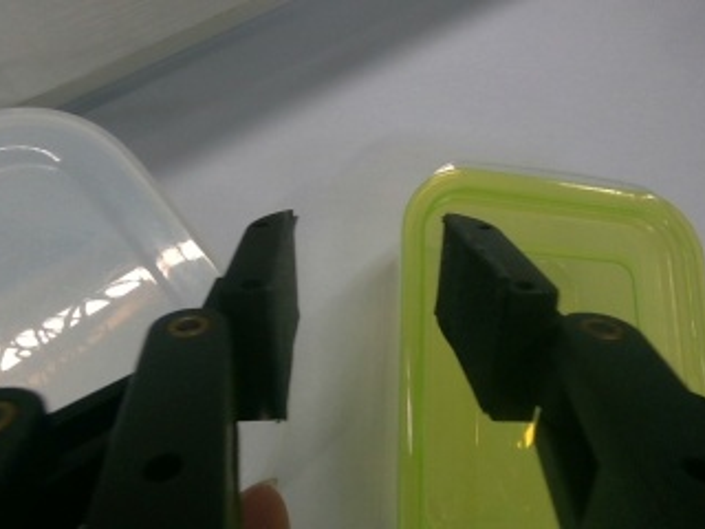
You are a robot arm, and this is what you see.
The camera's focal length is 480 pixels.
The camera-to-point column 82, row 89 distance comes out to 17.3 cm.
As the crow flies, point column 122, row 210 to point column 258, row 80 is 7.7 cm.
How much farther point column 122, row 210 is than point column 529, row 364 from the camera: 9.2 cm.
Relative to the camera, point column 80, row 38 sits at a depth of 17.2 cm.
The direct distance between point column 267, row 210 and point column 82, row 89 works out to 8.1 cm.
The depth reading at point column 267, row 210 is 18.7 cm.
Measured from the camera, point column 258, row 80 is 19.8 cm away.
